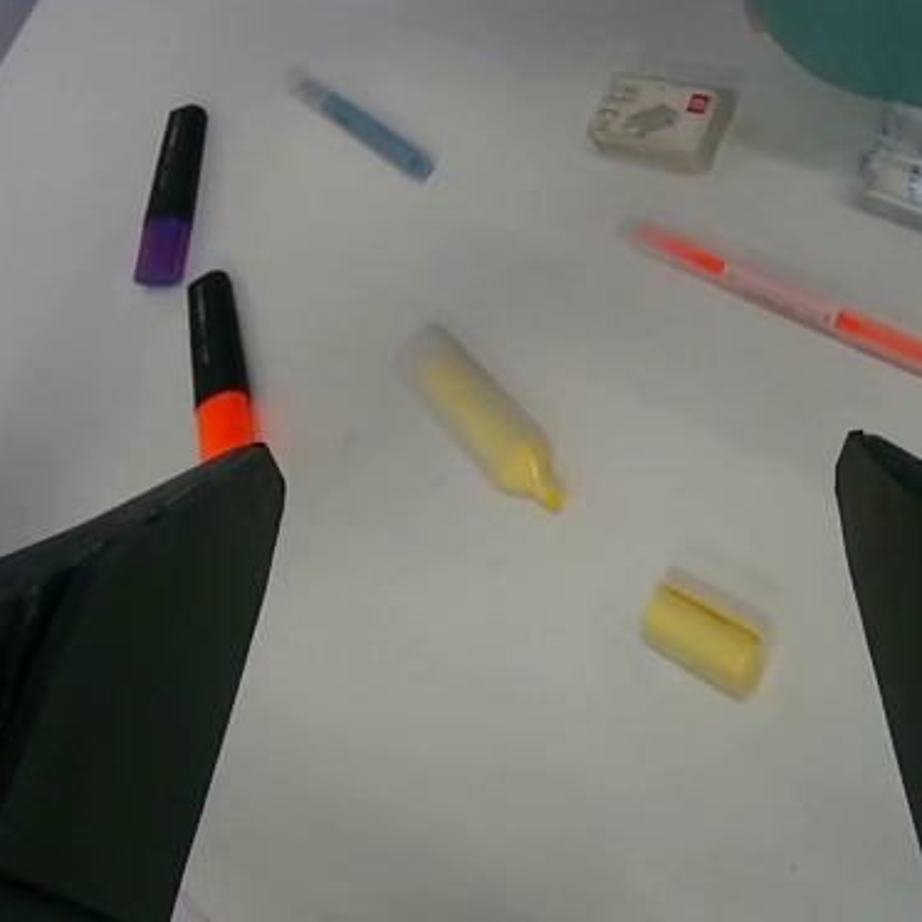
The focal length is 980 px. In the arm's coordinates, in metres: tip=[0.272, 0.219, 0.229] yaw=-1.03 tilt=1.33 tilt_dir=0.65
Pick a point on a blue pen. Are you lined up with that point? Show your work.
Blue pen: at (315, 95)
Going straight down, the gripper lands at: (845, 629)
Gap right in the image ≈ -0.237 m
Gap up in the image ≈ 0.282 m
Image right, in the arm's axes = (cos(yaw), sin(yaw)) = (cos(-1.03), sin(-1.03)) = (0.515, -0.857)
Image up, in the arm's axes = (-sin(yaw), cos(yaw)) = (0.857, 0.515)
Move = gap right · image right + gap up · image up = -0.237 · (0.515, -0.857) + 0.282 · (0.857, 0.515) = (0.120, 0.348) m
New position = tip + move = (0.272, 0.219) + (0.120, 0.348) = (0.392, 0.567) m
Distance to move = √(0.120² + 0.348²) = 0.368 m
Lined up (within 0.02 m)? 0.368 ≥ 0.02, so no
